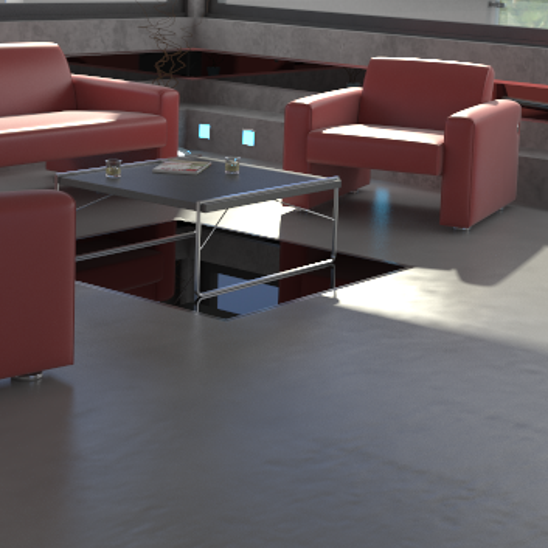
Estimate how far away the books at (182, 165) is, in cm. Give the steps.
Edge pixels: (155, 165), (208, 166)
Real span: about 27.0 cm
Apparent span = sqrt((208 - 155)^2 + (166 - 165)^2) = 53 px
Focal length: about 1380 px
Distance from the camera = focal length * real span / apparent span = 1380 * 27.0 / 53 = 703.0 cm
